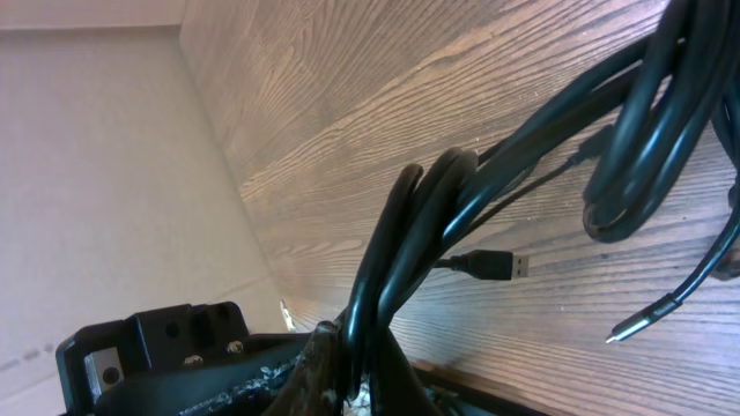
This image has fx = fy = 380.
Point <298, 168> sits 61.4 cm from the camera.
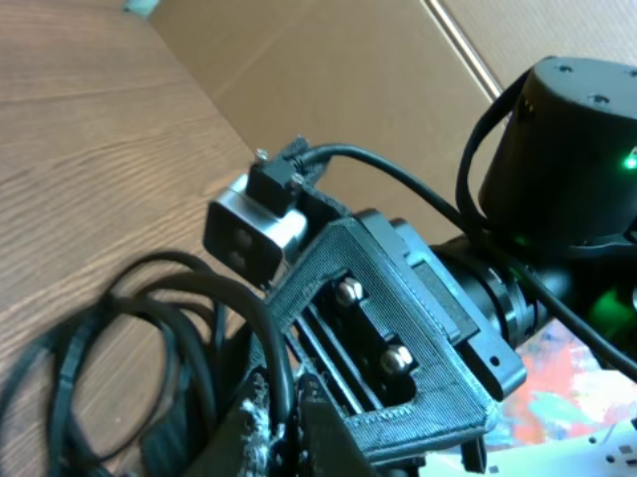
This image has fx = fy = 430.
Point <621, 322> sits 19.3 cm from the camera.
